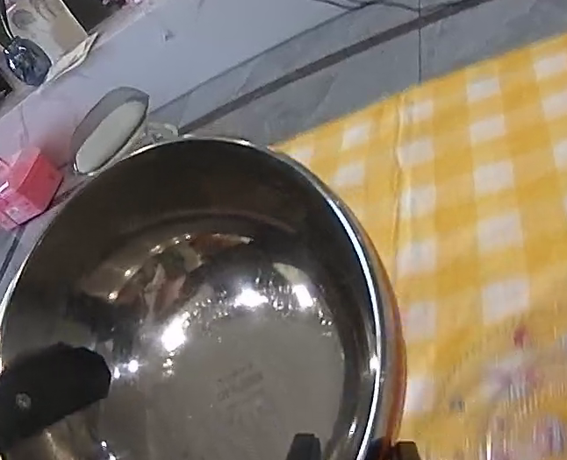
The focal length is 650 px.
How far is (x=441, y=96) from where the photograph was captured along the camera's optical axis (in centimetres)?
55.0

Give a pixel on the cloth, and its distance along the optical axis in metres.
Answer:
(543, 103), 0.471 metres

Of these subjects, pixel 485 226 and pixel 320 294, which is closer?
pixel 320 294

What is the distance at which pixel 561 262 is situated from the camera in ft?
1.22

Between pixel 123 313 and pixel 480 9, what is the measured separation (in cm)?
136.3

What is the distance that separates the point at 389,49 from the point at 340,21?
0.30 meters

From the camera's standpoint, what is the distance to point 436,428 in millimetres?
351

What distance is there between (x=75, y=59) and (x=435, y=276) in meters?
1.83

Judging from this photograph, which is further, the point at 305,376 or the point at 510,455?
the point at 510,455

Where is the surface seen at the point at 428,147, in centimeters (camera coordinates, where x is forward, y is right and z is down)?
(51.5, 11.4, -6.7)

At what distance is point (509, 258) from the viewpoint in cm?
40.0

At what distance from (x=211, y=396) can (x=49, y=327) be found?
54 mm

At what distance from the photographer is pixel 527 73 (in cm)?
50.4

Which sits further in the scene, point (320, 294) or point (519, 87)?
point (519, 87)

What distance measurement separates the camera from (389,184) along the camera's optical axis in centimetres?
51.5

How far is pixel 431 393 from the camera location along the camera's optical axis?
37.0 centimetres

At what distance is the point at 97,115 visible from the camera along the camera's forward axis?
5.170ft

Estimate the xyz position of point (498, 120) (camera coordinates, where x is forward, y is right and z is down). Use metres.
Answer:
(0.488, 0.164, -0.087)
